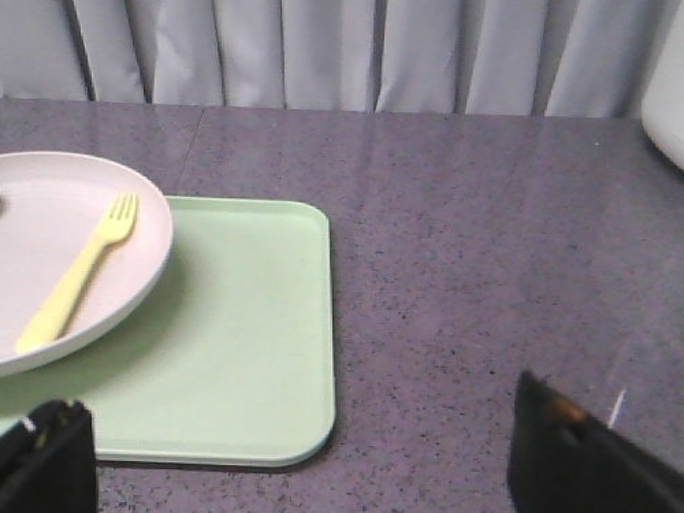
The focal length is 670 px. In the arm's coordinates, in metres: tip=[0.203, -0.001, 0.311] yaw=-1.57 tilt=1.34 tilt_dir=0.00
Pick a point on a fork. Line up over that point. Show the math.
Fork: at (81, 270)
Where the gripper would land: below the picture
Offset right in the picture ≈ -0.153 m
Offset up in the picture ≈ 0.318 m
Picture right, in the arm's axes = (cos(yaw), sin(yaw)) = (cos(-1.57), sin(-1.57)) = (0.001, -1.000)
Picture up, in the arm's axes = (-sin(yaw), cos(yaw)) = (1.000, 0.001)
Move = offset right * picture right + offset up * picture up = -0.153 * (0.001, -1.000) + 0.318 * (1.000, 0.001) = (0.318, 0.153) m
New position = tip + move = (0.203, -0.001) + (0.318, 0.153) = (0.521, 0.152) m
Length of the move = sqrt(0.318^2 + 0.153^2) = 0.353 m
Lined up already (within 0.02 m)? 0.353 >= 0.02, so no
